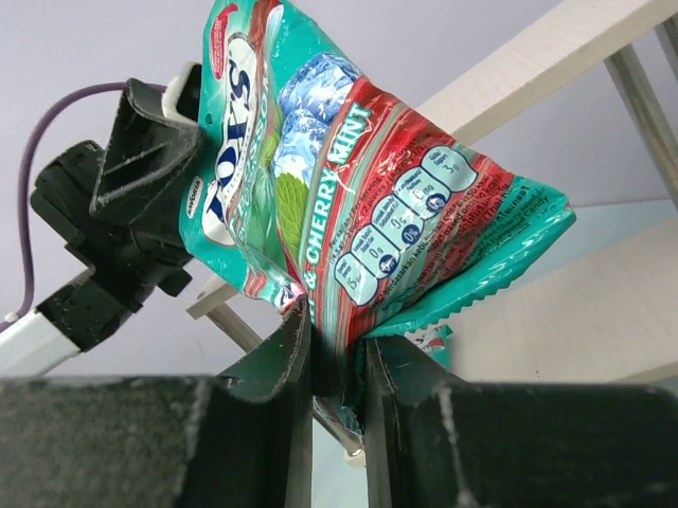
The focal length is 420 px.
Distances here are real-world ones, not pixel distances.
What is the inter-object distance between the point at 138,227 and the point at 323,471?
540 mm

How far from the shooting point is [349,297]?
0.341ft

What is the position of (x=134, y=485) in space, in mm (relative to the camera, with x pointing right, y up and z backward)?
(-15, -16, -29)

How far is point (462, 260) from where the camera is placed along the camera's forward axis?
4.05 inches

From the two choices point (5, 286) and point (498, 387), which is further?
point (5, 286)

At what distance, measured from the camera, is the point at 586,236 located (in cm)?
65.1

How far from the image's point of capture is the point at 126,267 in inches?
13.44

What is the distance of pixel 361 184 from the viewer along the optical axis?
10.4cm

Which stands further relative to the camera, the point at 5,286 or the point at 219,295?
the point at 5,286

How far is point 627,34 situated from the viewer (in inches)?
9.75

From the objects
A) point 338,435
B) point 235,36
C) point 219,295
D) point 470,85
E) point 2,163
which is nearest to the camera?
point 235,36

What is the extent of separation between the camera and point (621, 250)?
19.57 inches

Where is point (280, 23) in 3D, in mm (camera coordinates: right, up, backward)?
(-21, 75, -133)

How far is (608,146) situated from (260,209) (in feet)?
2.108

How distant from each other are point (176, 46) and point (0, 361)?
538 millimetres

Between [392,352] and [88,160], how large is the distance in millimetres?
317

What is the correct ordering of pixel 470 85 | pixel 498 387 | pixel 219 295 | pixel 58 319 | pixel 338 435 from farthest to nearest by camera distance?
pixel 338 435 > pixel 219 295 > pixel 470 85 > pixel 58 319 > pixel 498 387

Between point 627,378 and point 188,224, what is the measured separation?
400 millimetres

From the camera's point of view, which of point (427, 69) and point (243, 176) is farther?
point (427, 69)

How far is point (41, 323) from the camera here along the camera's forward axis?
14.10 inches

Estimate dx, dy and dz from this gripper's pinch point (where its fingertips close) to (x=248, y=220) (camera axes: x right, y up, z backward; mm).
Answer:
(-36, 31, -10)

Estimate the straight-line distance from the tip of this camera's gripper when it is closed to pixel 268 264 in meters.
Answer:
0.032

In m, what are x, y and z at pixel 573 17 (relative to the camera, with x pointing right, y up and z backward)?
(0.181, 0.188, -0.322)

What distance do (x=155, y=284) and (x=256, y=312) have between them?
52.1 centimetres

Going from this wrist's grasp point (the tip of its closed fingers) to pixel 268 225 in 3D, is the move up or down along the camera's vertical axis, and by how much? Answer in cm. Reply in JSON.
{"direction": "up", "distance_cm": 2.7}

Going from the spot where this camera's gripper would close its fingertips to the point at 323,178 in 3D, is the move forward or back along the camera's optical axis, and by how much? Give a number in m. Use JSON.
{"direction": "back", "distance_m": 0.039}

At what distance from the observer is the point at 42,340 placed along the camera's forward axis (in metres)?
0.367
